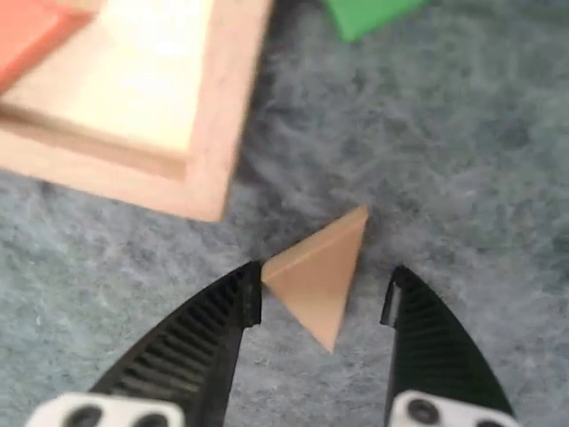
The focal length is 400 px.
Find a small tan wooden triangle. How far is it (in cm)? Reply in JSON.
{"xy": [308, 276], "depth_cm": 11.4}
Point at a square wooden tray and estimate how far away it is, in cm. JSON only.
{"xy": [60, 138], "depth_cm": 9.6}
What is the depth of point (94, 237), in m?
0.118
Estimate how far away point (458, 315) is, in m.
0.127
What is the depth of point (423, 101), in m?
0.094
